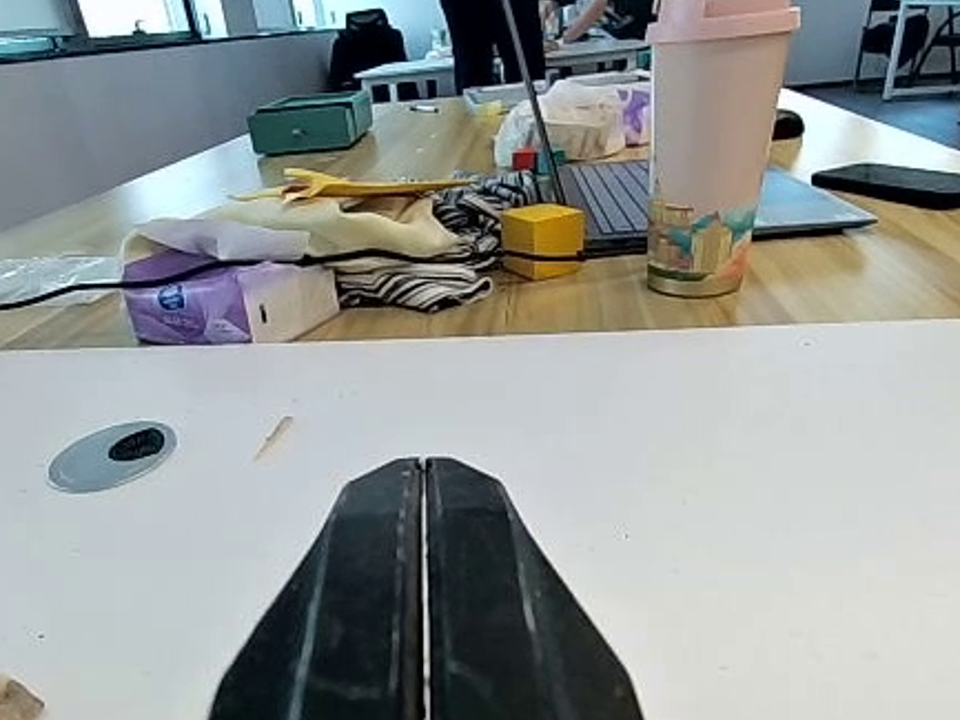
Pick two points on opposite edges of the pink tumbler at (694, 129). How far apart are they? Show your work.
Physical span ≈ 6.9 cm
Edge pixels: (653, 120), (770, 146)
Span in pixels = √((770 − 653)² + (146 − 120)²) = 120 px
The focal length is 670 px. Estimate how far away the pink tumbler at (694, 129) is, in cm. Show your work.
Depth = focal length × physical span ÷ span in pixels = 670 × 6.9 ÷ 120 = 38.5 cm
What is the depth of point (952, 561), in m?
0.22
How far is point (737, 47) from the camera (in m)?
0.37
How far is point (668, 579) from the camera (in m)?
0.23
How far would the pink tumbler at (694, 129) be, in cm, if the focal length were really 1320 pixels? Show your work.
Depth = focal length × physical span ÷ span in pixels = 1320 × 6.9 ÷ 120 = 75.9 cm
